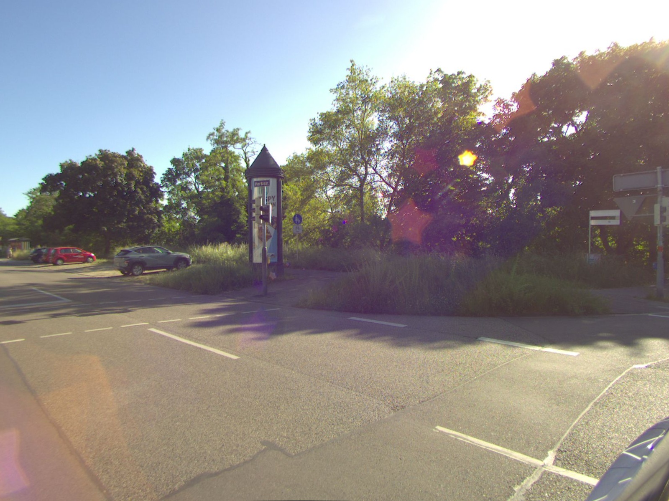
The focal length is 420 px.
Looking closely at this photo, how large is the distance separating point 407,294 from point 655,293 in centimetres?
840

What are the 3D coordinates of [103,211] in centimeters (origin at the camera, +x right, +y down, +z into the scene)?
(-2417, -396, 4167)

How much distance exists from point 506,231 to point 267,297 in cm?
1581

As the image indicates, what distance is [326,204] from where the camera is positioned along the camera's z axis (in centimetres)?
2780

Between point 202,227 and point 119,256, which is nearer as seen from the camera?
point 119,256

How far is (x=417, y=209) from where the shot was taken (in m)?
25.7

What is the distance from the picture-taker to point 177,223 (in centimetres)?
5482

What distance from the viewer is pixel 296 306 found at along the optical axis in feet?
35.7

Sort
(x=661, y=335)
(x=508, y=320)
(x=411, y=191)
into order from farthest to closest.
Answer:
(x=411, y=191) > (x=508, y=320) > (x=661, y=335)

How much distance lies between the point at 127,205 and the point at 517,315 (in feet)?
143

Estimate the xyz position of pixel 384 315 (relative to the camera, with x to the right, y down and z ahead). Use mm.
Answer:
(1104, 1414, 9519)

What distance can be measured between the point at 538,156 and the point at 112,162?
1557 inches

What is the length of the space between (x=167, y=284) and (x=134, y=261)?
284 inches

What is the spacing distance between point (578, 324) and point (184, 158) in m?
50.0

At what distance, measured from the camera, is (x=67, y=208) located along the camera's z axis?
41.0 metres

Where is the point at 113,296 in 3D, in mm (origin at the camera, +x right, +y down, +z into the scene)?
(-6785, 1368, 12296)

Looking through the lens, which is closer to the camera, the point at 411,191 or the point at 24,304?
the point at 24,304

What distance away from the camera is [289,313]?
960 cm

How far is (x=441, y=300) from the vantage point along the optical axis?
10205 millimetres

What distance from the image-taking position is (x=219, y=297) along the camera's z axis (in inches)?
487

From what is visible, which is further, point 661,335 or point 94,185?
point 94,185

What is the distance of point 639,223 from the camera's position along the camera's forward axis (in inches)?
1058

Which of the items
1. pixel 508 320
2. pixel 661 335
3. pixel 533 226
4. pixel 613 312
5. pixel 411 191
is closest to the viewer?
pixel 661 335
